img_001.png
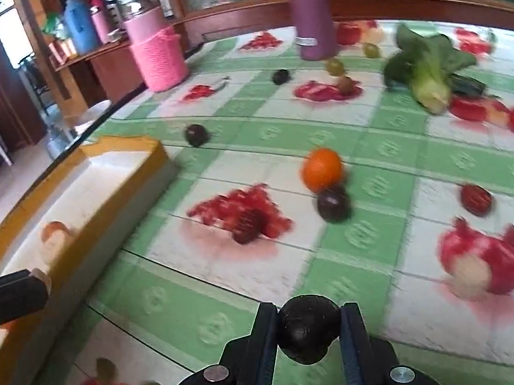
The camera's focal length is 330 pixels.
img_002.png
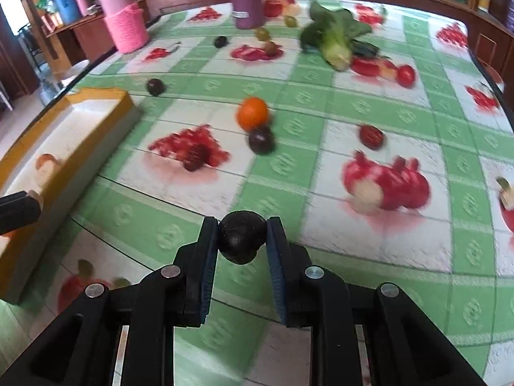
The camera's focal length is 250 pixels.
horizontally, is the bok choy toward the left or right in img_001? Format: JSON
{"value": "right"}

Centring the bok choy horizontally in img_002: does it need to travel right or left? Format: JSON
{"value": "left"}

